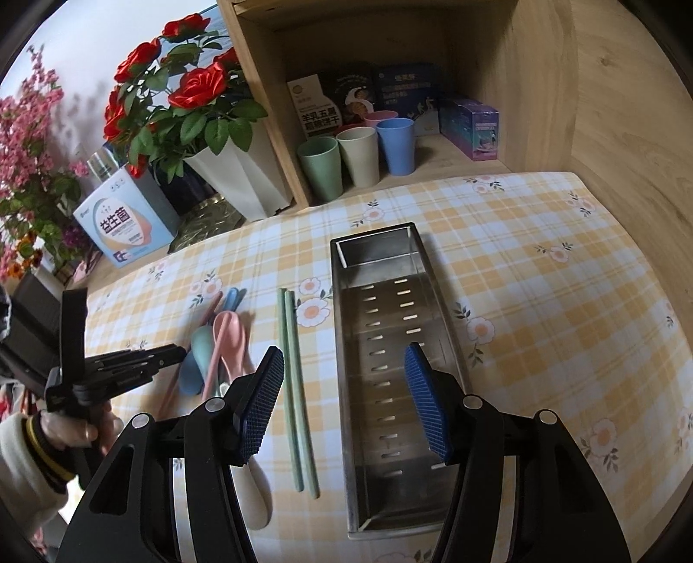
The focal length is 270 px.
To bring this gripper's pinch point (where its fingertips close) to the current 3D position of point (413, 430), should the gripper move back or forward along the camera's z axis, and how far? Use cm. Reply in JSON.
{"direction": "forward", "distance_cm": 5.9}

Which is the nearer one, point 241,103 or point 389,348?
point 389,348

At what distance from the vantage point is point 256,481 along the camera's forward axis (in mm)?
184

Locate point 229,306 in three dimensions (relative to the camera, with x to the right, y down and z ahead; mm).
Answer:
(-141, 24, 316)

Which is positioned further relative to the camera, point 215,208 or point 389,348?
point 215,208

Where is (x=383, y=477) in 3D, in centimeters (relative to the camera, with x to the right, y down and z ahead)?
(3.3, 14.7, 16.9)

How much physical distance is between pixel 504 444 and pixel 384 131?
0.474 metres

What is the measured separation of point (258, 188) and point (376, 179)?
21.6 centimetres

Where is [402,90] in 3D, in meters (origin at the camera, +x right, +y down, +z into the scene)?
(0.143, -0.467, 0.495)

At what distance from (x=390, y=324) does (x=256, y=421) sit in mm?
198

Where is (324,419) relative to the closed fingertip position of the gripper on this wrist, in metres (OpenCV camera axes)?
(-0.017, 0.078, 0.084)

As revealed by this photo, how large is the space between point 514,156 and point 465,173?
11.3cm

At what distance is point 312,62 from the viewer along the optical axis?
485 millimetres

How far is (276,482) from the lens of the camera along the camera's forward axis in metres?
0.182

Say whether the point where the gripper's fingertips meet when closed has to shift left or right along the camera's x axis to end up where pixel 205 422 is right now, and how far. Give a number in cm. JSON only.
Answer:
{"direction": "left", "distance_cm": 4.1}

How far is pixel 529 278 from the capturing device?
24.8cm

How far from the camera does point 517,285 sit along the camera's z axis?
247 mm

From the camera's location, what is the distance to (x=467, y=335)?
0.753 ft

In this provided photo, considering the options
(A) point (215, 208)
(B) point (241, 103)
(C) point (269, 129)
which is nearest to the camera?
(B) point (241, 103)

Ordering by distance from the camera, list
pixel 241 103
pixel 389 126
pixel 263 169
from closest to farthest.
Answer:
pixel 241 103
pixel 263 169
pixel 389 126

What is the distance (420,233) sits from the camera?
33.3 centimetres

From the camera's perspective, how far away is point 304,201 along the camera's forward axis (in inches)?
16.62

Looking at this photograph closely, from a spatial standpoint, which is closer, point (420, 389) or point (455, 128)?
point (420, 389)

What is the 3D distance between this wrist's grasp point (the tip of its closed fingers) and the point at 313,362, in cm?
13.1

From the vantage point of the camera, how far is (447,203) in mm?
360

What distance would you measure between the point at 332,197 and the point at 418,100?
1.175 ft

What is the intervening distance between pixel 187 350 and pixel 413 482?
11.68 inches
